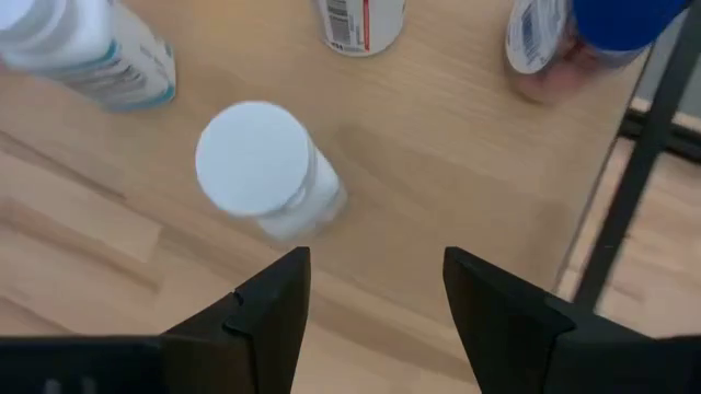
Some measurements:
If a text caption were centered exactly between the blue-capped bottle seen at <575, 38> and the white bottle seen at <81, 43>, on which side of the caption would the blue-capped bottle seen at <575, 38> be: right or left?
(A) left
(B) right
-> (B) right
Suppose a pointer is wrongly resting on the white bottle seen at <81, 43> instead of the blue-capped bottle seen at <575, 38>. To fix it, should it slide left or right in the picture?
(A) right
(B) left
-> (A) right
